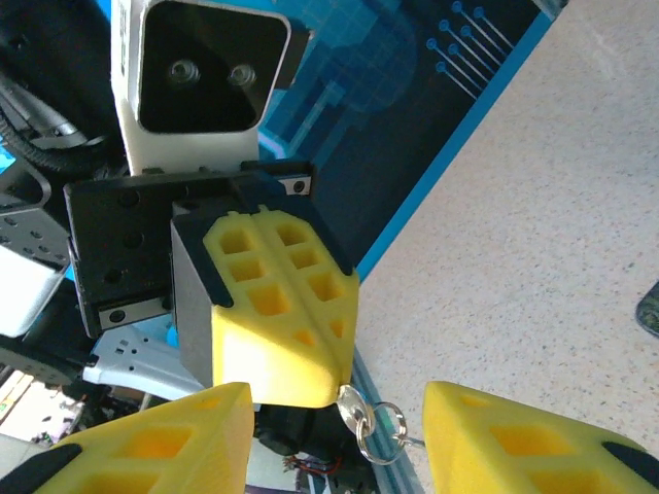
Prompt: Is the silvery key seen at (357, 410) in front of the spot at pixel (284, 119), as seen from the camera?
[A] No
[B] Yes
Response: B

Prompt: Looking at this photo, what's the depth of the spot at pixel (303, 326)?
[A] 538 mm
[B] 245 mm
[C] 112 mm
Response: C

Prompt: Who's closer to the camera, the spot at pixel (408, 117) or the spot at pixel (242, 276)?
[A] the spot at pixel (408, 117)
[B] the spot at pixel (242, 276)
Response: B

